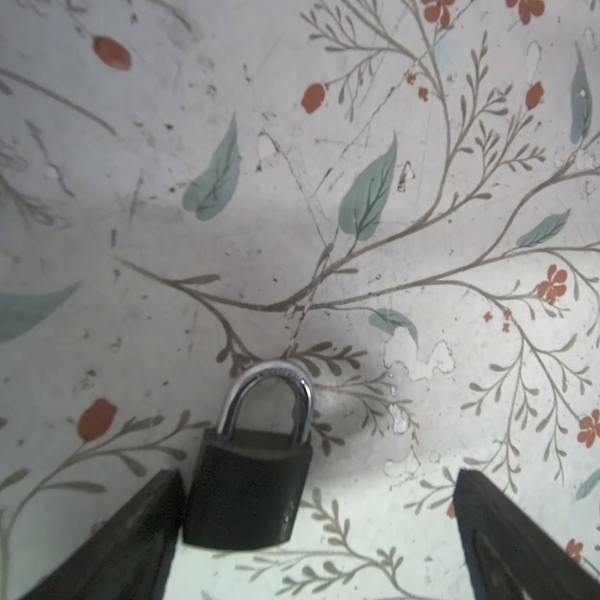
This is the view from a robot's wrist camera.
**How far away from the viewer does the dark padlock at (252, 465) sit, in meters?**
About 0.089 meters from the camera.

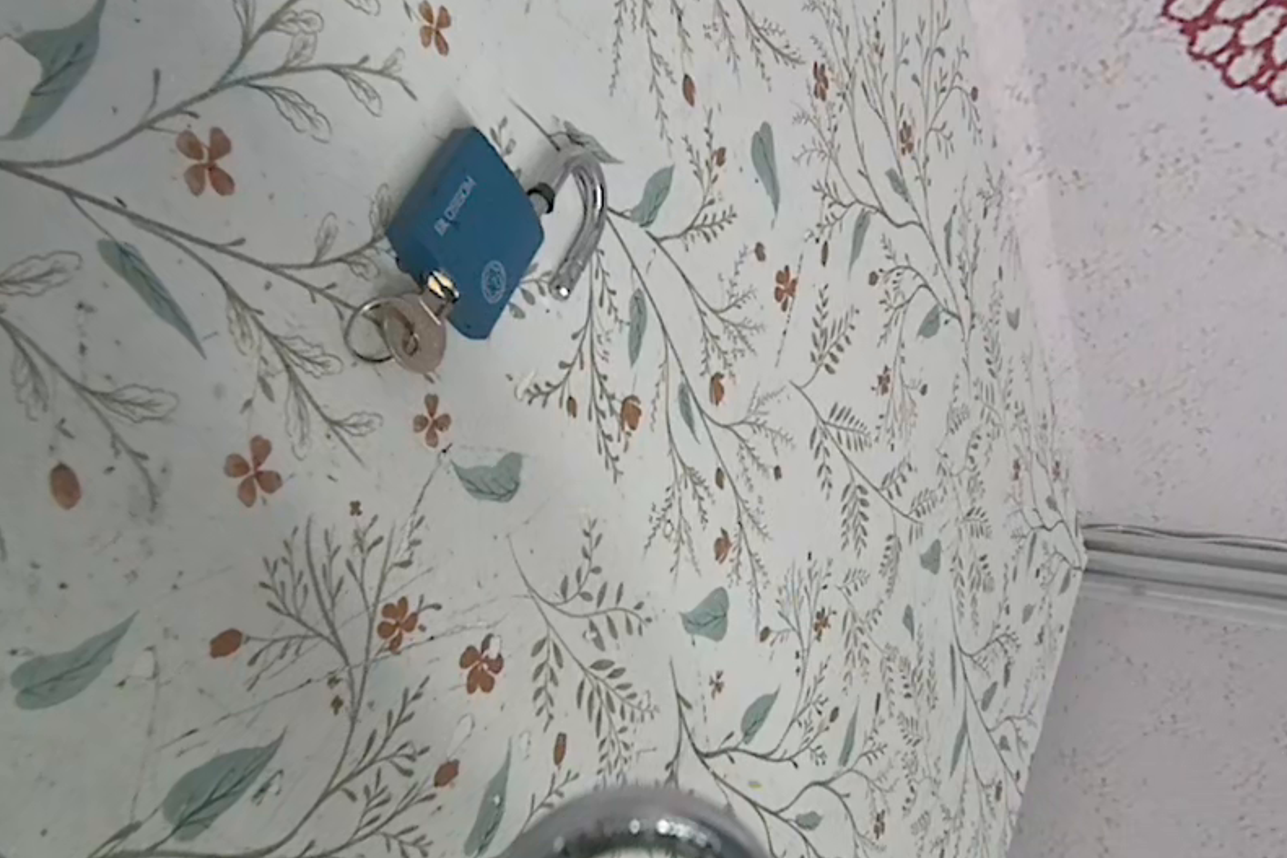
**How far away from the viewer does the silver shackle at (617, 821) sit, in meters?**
About 0.094 meters from the camera.

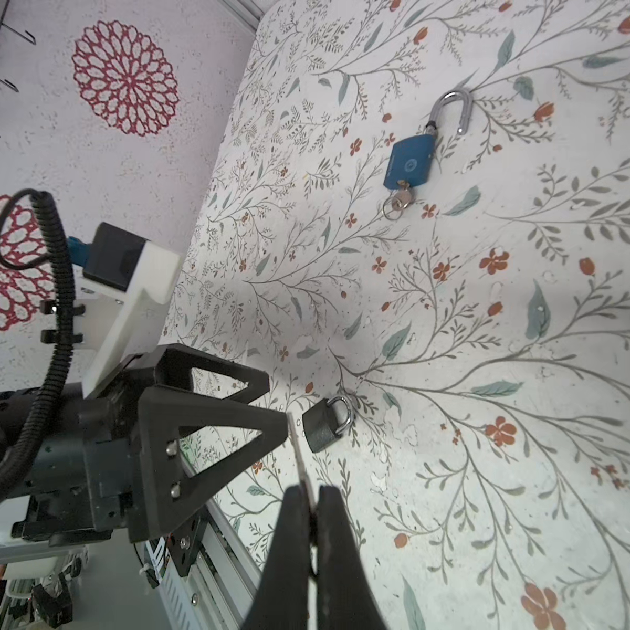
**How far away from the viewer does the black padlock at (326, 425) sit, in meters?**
About 0.277 meters from the camera.

